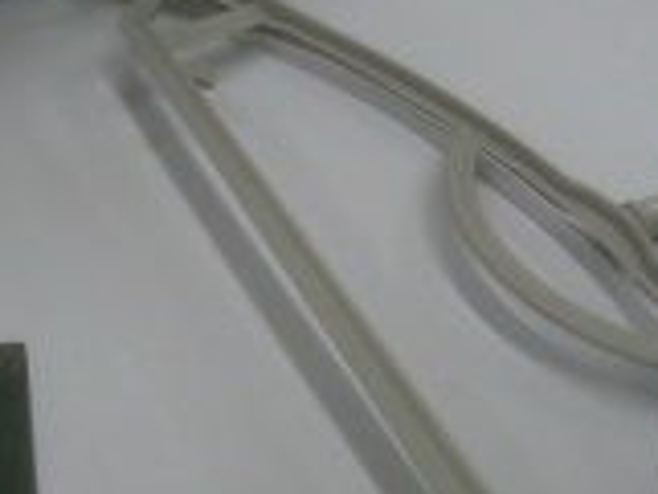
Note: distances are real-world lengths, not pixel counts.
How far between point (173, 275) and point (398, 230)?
7.2cm

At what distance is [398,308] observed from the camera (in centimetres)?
25.9

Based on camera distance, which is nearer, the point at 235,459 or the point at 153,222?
the point at 235,459

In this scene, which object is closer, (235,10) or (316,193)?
(316,193)

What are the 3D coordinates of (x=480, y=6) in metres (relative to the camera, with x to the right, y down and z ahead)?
(0.062, -0.100, 0.389)

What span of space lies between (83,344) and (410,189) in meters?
0.120

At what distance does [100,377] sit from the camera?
0.763 ft

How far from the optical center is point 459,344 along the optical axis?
0.823 ft

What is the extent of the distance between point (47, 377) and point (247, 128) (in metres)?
0.123

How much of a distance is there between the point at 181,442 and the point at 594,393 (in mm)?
111

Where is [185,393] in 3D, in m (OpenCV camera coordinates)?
(-0.038, 0.039, 0.231)

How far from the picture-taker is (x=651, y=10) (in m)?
0.396

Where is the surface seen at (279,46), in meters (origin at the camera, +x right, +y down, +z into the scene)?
(-0.020, -0.077, 0.355)

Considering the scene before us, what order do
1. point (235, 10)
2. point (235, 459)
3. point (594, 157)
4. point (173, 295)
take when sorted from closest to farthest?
point (235, 459), point (173, 295), point (594, 157), point (235, 10)

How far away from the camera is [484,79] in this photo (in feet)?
1.149

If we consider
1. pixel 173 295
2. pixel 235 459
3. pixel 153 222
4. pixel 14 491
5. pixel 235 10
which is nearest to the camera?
pixel 14 491

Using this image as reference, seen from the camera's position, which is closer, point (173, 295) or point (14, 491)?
point (14, 491)

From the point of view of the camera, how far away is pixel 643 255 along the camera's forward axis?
0.885ft

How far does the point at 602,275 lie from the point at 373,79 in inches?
4.38

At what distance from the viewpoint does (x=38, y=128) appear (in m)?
0.308

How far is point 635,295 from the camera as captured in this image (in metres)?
0.271

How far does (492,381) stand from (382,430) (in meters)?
0.035

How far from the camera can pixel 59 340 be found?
0.240m
